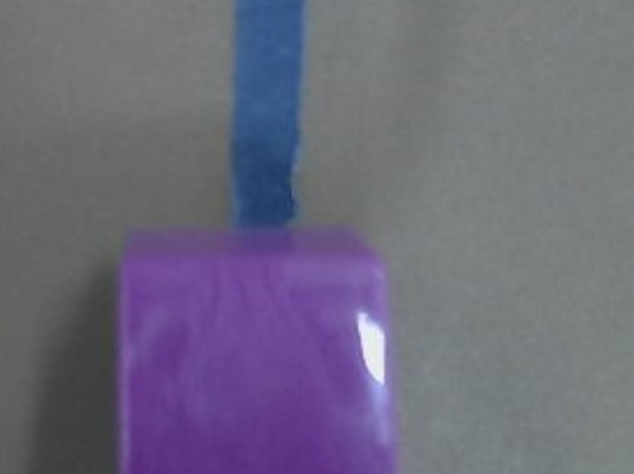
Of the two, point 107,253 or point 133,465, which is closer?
point 133,465

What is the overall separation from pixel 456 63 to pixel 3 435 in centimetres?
8.5

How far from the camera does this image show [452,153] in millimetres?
160

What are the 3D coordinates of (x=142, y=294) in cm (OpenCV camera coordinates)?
(-2.0, 0.7, 11.9)

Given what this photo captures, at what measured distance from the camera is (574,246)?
0.548ft

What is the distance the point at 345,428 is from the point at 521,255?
55 mm

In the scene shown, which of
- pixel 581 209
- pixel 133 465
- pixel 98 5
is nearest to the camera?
pixel 133 465

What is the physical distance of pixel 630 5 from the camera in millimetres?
161

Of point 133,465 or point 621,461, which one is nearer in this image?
point 133,465

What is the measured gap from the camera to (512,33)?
0.520ft

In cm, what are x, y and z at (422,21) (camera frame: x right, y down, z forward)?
(1.5, -3.1, 15.5)

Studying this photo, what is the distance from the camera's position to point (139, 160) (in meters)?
0.151

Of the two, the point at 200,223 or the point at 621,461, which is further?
the point at 621,461

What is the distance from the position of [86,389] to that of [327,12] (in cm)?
6.5

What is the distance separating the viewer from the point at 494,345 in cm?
16.8

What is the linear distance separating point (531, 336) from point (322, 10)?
0.059 meters

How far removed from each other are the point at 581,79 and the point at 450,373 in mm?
47

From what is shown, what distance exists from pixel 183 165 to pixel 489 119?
4.5cm

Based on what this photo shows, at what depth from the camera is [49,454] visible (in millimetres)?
157

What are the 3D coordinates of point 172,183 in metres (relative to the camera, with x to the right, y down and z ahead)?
(-0.021, -0.008, 0.153)

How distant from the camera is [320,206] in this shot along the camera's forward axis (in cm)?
15.8

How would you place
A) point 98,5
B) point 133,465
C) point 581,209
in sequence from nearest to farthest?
1. point 133,465
2. point 98,5
3. point 581,209

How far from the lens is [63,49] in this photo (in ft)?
0.478
